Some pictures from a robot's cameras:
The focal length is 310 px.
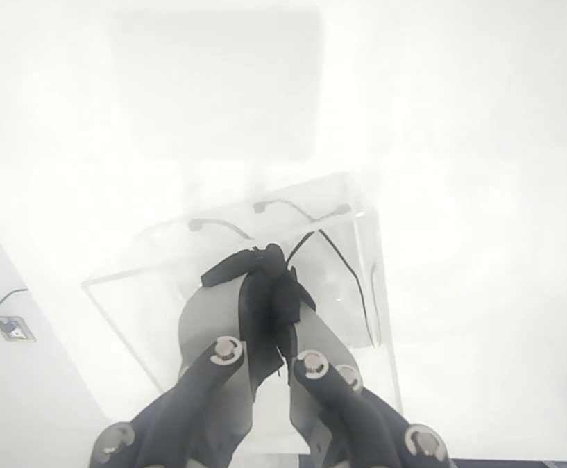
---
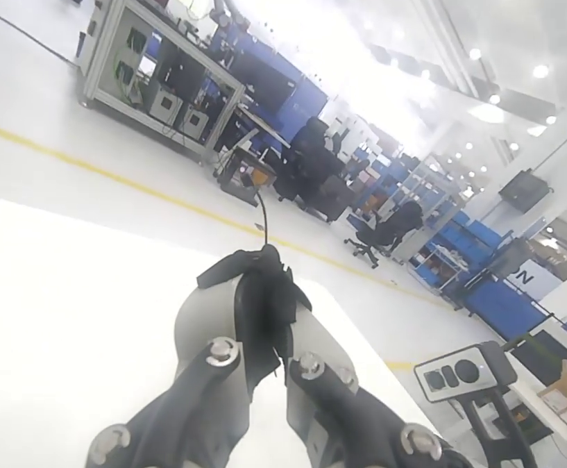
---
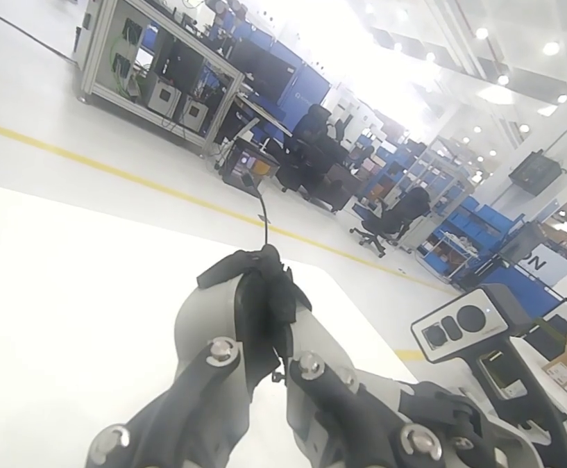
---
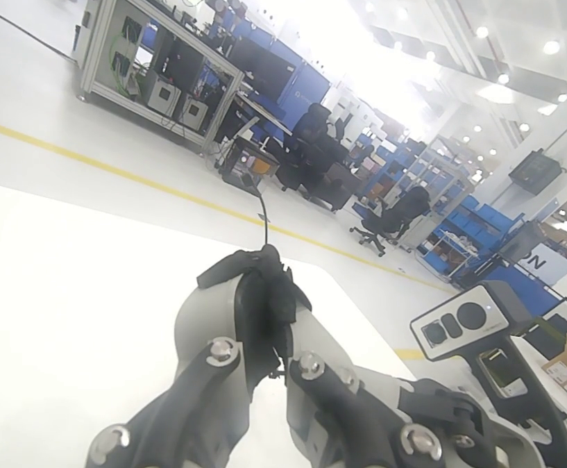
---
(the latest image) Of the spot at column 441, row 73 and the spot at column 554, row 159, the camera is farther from the spot at column 441, row 73.
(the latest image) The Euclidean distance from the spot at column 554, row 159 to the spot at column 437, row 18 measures 3620 millimeters.
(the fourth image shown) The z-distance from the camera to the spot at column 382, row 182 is 5929 millimeters.
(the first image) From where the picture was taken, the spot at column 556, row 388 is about 162 millimeters away.
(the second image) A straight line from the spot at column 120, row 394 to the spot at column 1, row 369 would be 105 millimeters long.
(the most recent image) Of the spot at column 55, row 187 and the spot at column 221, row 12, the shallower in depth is the spot at column 55, row 187.
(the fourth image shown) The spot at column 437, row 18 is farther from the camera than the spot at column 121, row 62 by 4270 millimeters.
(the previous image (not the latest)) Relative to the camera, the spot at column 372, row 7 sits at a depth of 7350 millimeters.
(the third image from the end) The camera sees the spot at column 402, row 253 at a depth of 6266 millimeters.
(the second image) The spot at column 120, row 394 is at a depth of 297 millimeters.
